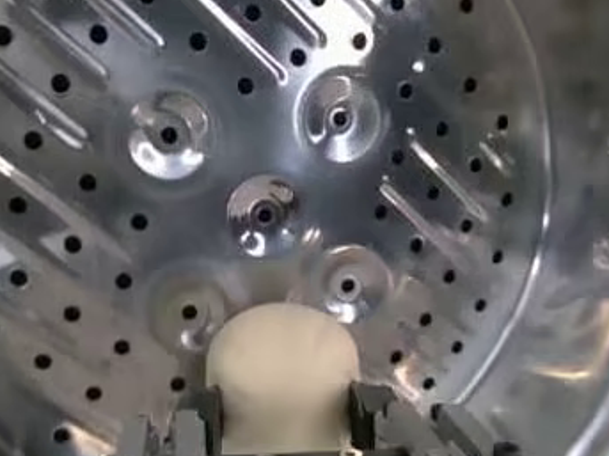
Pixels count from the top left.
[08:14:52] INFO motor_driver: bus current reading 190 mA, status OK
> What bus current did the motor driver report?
The motor driver reported a bus current of 190 mA.
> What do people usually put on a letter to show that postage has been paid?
A postage stamp
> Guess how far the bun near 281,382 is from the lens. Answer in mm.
From the look of it, the bun near 281,382 is 217mm from the camera.
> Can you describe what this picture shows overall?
A shiny silver metal surface with many small round holes, raised ridges and round dimples fills most of the view, with a curved rim on the right. At the bottom, a smooth cream-coloured object with a rounded top sits between dark gripper jaws.
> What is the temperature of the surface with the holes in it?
The photo can't show how hot or cold it is, so I can't tell.
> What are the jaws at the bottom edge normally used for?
They are normally used for grasping and holding things.
